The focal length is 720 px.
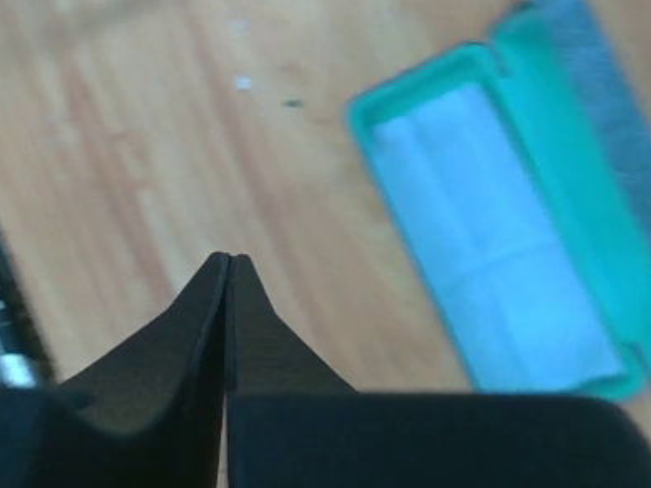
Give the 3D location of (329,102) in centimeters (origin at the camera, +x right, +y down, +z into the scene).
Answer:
(0.1, -6.4, 31.9)

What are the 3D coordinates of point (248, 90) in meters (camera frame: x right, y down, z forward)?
(-0.036, -0.070, 0.320)

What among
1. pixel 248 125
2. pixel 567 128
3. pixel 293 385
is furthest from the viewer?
pixel 248 125

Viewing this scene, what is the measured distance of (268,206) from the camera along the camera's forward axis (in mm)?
326

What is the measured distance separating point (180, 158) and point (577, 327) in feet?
0.613

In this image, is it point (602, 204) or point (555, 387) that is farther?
point (555, 387)

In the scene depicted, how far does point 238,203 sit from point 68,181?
0.271 feet

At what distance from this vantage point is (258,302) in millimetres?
116

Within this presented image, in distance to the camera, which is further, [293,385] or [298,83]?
[298,83]

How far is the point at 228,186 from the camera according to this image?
32.6 centimetres

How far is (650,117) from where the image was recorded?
0.313m

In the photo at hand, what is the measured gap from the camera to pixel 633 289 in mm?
283

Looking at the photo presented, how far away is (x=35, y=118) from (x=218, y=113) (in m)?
0.089

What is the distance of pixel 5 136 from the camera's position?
1.076 ft

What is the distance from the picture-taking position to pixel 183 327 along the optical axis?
4.01 inches

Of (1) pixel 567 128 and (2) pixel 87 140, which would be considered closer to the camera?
(1) pixel 567 128

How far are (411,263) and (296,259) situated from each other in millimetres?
51

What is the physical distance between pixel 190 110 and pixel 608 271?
0.626 ft

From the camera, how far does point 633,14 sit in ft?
1.010

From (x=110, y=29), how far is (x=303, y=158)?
0.109 m

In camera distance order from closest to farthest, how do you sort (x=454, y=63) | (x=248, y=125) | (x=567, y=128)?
(x=567, y=128), (x=454, y=63), (x=248, y=125)

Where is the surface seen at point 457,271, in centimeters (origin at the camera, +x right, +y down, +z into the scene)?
(5.6, 1.1, 31.8)

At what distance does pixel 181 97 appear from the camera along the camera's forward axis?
0.322 meters
